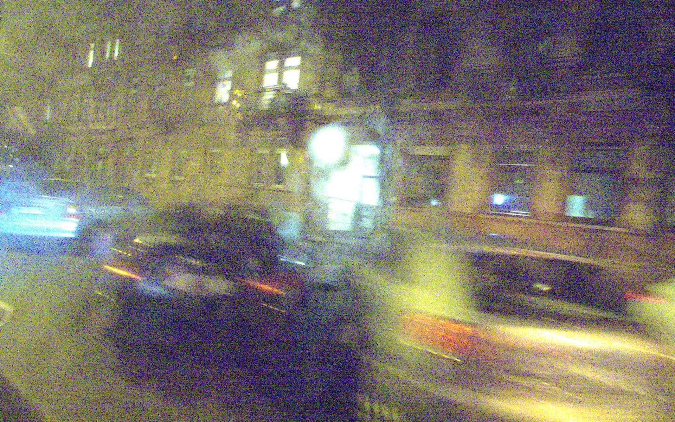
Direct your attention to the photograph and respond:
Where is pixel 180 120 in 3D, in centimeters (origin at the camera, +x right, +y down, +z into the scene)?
(-774, -473, 1696)

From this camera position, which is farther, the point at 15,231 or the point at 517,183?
the point at 517,183

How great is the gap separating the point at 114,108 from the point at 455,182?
22029mm

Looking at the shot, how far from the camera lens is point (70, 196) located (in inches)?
260

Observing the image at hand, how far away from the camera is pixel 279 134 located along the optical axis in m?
14.8

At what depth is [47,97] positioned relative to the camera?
2826 centimetres

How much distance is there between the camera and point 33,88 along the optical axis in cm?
2763

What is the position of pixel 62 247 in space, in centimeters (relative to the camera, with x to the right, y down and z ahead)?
(-581, 55, 727)

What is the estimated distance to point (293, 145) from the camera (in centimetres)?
1419

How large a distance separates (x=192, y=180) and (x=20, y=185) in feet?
37.8

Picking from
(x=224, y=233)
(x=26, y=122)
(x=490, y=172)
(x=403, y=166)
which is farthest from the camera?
(x=26, y=122)

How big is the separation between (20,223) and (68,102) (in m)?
25.7

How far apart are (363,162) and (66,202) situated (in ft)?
38.5

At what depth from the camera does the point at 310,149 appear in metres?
13.9

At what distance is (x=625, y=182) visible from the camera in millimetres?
8750

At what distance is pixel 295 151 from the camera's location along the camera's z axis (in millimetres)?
14265

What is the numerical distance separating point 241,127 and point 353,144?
5.28 m

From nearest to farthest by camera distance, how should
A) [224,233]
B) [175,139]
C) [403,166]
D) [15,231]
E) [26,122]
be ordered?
[224,233] < [15,231] < [403,166] < [175,139] < [26,122]

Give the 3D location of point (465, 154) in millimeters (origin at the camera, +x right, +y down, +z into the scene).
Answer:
(3933, -1972, 10733)

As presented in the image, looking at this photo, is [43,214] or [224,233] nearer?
[224,233]

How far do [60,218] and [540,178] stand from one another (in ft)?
37.2

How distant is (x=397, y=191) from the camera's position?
1197 cm
